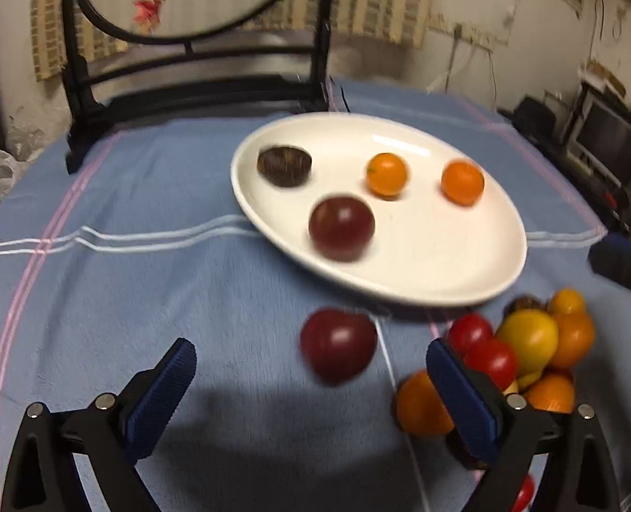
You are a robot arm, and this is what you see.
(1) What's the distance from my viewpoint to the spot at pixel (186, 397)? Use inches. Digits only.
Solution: 4.9
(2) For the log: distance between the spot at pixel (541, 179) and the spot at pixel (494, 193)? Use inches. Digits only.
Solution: 8.3
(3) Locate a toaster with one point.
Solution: toaster not found
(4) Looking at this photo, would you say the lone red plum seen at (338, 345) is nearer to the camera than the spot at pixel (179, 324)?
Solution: yes
